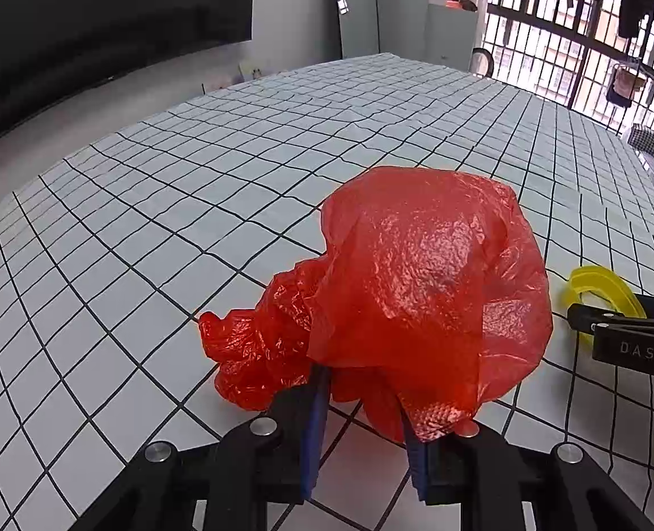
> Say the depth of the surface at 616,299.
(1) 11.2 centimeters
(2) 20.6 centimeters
2
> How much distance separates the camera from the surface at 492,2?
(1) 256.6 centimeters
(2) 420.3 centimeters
1
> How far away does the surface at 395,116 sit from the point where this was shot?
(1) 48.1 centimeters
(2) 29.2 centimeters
1
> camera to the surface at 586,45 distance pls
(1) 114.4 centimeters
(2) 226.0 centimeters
2
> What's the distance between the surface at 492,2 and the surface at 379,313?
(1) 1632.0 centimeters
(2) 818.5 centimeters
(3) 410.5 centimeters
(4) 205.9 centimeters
3
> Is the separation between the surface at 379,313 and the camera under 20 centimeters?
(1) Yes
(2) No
1
